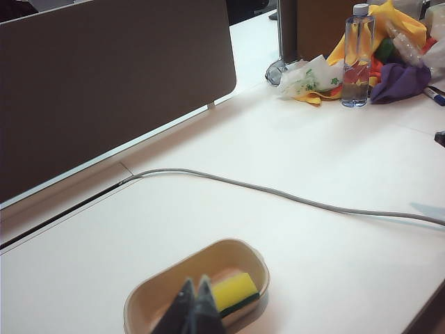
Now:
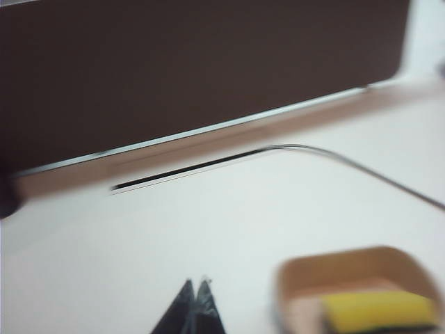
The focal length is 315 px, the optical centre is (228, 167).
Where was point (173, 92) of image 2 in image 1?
[10, 148]
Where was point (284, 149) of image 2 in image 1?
[142, 177]
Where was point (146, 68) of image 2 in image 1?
out of view
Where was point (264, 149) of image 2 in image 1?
[124, 181]
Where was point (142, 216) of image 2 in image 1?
out of view
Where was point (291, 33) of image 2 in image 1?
[121, 70]
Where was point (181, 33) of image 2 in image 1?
out of view
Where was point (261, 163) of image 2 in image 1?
[121, 196]
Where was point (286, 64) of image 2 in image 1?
[126, 97]
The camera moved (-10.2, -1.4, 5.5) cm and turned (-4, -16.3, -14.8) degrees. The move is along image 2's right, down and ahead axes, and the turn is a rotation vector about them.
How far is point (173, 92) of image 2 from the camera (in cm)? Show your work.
Same point in image 1: (10, 148)
Lens distortion: small
With the camera's turn undone = (10, 148) rotated by (4, 16.3, 14.8) degrees = (134, 92)
Parallax in x = 134 − 173 = -39 px
Pixels from centre = 134 − 228 = -94 px
Depth = (focal length × move right − pixels from centre × move ahead) / parallax = (315 × (-10.2) − (-94) × 5.5) / (-39) = (-3213 − (-517)) / (-39) = -2696 / (-39) = 69.1 cm
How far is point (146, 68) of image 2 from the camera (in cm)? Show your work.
Same point in image 1: out of view, so can't triangulate
Depth by eye ≈ 65.2 cm
